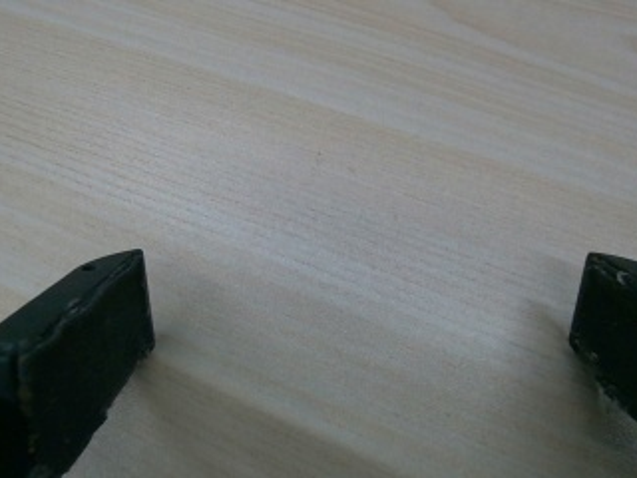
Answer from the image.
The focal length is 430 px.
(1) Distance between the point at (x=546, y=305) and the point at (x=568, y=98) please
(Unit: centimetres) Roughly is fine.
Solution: Estimated: 7 cm.
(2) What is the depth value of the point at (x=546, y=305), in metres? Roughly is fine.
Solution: The point at (x=546, y=305) sits about 0.10 m away.
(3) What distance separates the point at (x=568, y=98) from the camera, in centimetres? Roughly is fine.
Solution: I'd say 13 cm.
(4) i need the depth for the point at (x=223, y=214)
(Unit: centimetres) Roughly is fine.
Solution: 11 cm.
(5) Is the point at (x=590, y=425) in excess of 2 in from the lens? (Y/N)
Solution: Y
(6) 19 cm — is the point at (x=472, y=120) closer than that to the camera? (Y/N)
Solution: Y
